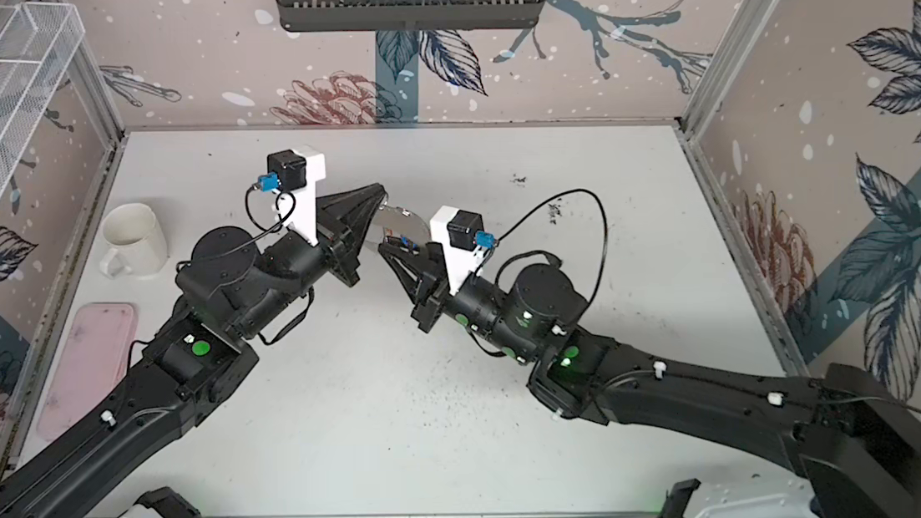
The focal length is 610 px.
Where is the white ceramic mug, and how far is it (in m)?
(132, 233), 1.012 m
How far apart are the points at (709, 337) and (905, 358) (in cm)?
23.5
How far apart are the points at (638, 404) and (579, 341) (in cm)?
9.1
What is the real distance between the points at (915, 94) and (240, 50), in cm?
101.2
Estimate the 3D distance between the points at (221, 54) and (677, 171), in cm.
91.3
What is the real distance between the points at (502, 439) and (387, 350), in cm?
20.6
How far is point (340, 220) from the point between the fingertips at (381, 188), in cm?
7.6
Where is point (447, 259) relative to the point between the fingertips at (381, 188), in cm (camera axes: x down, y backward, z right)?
7.3, 2.9, 6.9
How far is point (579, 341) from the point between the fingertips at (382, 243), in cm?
24.0
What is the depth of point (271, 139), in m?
1.25
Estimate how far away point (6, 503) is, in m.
0.43
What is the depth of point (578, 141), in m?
1.32
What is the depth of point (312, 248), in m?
0.60
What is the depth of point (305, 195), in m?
0.57
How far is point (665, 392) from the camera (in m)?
0.53
